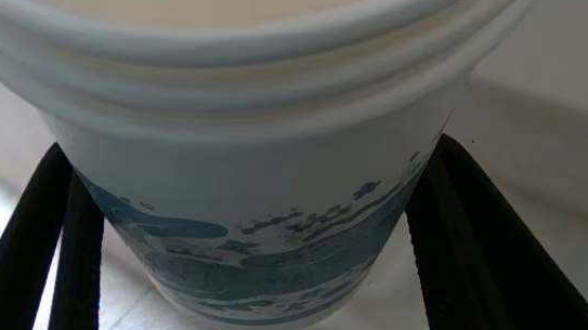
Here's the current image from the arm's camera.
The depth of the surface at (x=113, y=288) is 1515 millimeters.
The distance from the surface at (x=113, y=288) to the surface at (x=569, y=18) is 1238 millimeters.
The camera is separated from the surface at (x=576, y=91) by 438 millimeters.
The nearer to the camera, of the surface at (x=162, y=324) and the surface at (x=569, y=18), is the surface at (x=569, y=18).
